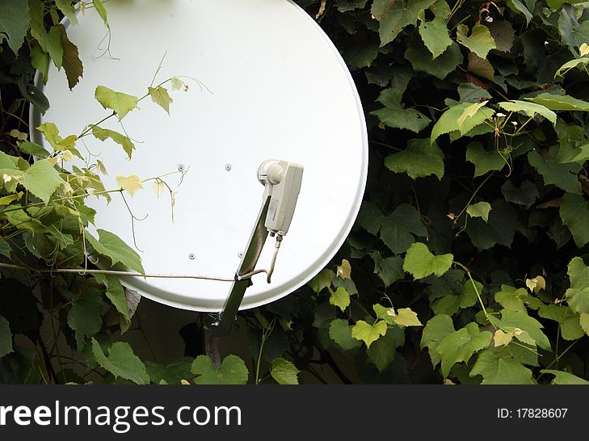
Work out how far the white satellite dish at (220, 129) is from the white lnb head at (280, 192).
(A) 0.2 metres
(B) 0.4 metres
B
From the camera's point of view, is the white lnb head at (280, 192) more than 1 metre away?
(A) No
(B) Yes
B
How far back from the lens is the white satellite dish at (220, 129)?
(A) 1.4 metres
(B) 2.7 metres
B
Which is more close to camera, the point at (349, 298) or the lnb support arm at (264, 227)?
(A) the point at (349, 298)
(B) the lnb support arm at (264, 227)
B
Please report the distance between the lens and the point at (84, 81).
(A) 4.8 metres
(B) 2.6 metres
B
